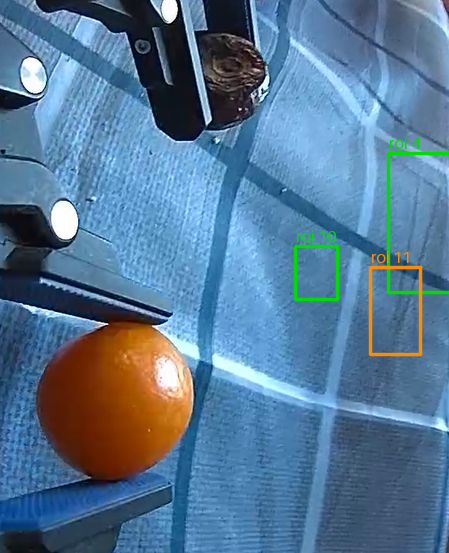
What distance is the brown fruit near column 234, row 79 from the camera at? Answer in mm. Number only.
161

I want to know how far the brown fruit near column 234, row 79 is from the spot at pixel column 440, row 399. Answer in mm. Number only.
256

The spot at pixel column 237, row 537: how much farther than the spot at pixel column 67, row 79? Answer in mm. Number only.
36

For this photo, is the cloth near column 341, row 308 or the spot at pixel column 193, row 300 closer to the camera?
spot at pixel column 193, row 300

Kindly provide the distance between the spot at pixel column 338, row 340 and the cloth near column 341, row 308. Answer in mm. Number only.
20

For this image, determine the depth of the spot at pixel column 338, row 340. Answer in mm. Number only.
294

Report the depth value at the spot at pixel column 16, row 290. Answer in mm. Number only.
82

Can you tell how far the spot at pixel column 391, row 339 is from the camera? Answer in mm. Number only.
311

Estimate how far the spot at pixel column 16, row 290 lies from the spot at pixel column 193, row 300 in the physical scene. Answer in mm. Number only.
136

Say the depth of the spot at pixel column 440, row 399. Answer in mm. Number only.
309

